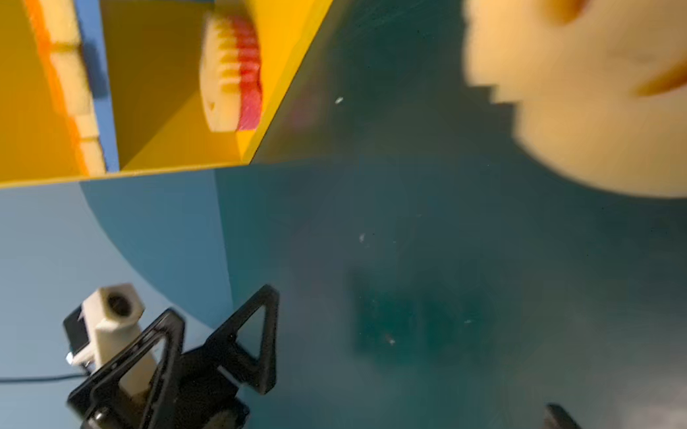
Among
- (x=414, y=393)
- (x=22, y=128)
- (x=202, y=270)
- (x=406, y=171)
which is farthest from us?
(x=202, y=270)

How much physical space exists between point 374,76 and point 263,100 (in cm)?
18.8

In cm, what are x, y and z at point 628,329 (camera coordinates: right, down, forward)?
(9.0, 3.4, 13.5)

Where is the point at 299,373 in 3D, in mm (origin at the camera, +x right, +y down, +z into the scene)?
(-41, 144, 452)

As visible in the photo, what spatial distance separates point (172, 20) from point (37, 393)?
0.53 m

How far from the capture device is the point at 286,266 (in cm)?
45.0

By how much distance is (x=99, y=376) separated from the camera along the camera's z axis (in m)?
0.28

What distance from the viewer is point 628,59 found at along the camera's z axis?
3.41 inches

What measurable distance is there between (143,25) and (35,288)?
0.42 meters

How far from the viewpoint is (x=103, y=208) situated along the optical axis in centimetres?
73.7

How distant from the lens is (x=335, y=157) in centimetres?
31.4

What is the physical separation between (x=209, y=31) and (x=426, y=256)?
0.987 ft

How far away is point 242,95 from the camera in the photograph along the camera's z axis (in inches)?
15.82

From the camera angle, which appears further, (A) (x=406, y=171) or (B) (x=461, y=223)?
(A) (x=406, y=171)

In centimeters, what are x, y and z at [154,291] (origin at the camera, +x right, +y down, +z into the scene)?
(-30.4, 11.4, 76.0)

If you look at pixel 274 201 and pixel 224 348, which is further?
pixel 274 201

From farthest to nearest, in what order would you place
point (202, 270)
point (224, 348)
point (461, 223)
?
point (202, 270) → point (224, 348) → point (461, 223)

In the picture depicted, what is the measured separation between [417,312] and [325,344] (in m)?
0.15

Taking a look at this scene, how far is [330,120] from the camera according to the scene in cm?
31.5

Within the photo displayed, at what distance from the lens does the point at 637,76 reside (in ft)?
0.28

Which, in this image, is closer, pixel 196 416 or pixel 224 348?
pixel 196 416

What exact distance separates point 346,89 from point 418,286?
0.419ft

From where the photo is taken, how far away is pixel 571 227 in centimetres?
14.8
